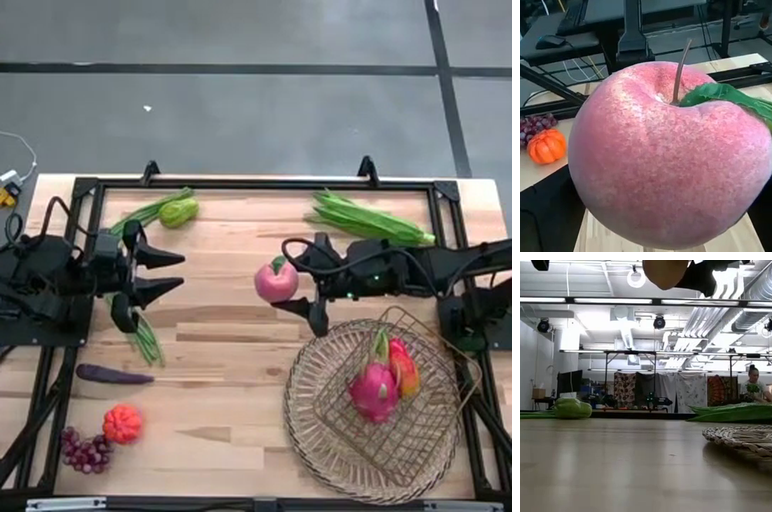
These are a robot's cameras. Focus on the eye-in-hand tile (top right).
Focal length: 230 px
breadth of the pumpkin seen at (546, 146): 77 millimeters
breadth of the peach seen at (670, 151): 65 millimeters
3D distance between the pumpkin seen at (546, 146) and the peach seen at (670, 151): 455 millimeters
